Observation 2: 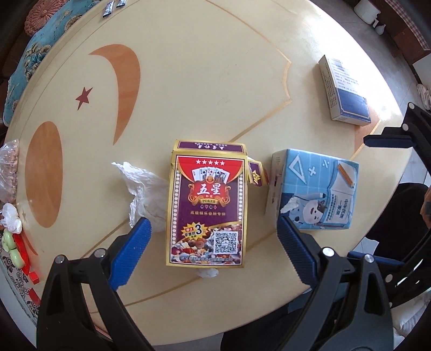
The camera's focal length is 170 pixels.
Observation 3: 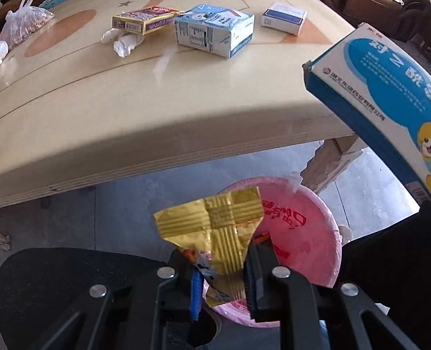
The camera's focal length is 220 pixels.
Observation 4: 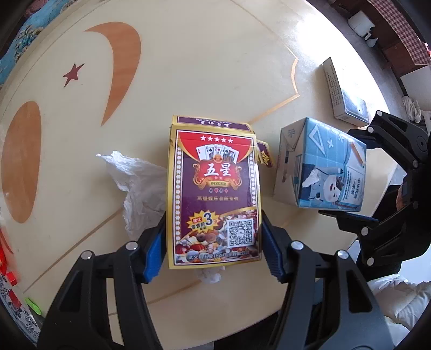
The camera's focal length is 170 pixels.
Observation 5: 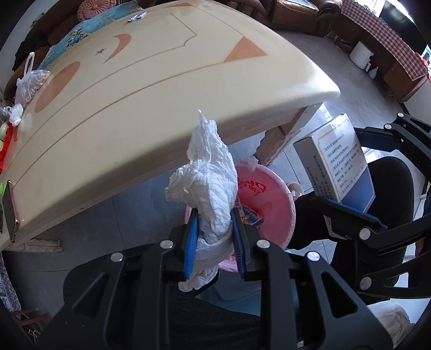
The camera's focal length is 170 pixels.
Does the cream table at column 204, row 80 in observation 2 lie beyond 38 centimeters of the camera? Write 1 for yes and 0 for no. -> 0
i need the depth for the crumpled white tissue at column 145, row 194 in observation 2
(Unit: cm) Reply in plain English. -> The crumpled white tissue at column 145, row 194 in observation 2 sits about 15.1 centimeters away.
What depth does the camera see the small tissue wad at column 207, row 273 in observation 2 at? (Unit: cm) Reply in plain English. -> 13.8 centimeters.
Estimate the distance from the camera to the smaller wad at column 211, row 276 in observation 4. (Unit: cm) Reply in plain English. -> It's roughly 11.5 centimeters from the lens.
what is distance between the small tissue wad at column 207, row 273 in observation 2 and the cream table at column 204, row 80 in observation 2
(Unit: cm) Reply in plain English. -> 19.6 centimeters
